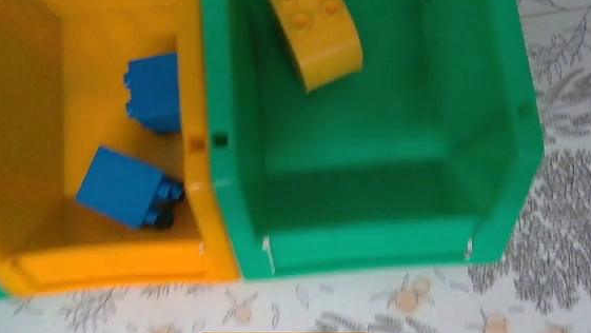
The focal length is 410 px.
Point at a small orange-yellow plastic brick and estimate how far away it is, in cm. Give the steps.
Location: (308, 2)
Edge pixels: (285, 36), (348, 10)
Size in the image = sqrt((348 - 285)**2 + (36 - 10)**2) = 68 px
Actual size ~ 3.2 cm
Distance from the camera = focal length * actual size / size in the image = 410 * 3.2 / 68 = 19.3 cm
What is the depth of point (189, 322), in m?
0.23
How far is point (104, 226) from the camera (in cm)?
23.7
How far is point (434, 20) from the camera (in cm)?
21.8
